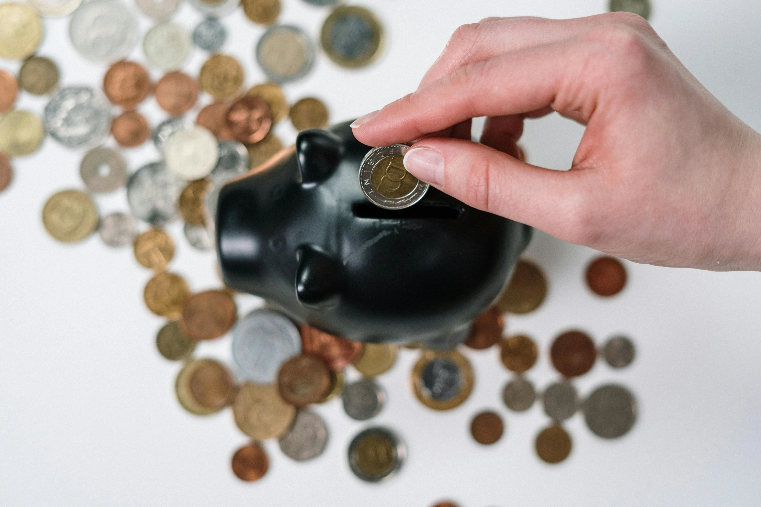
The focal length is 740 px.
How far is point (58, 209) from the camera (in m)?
0.331
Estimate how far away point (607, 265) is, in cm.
31.5
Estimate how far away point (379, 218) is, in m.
0.237
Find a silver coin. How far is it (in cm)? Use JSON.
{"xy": [264, 344], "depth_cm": 31.7}
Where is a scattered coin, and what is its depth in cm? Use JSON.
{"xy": [352, 36], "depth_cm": 32.2}
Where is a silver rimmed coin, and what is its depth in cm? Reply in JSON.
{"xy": [390, 179], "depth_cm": 23.6}
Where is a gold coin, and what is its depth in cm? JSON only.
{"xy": [262, 411], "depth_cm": 31.8}
